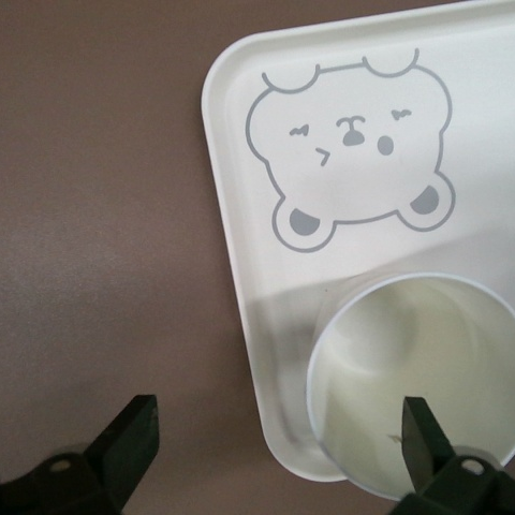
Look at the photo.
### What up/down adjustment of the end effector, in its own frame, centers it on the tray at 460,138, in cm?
12.0 cm up

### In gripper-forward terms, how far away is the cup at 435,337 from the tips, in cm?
approx. 4.9 cm

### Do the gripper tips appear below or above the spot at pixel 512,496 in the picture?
above

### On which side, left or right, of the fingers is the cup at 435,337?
right

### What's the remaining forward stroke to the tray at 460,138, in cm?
approx. 5.6 cm

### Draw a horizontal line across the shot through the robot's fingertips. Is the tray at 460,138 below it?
no

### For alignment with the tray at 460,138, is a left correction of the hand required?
no

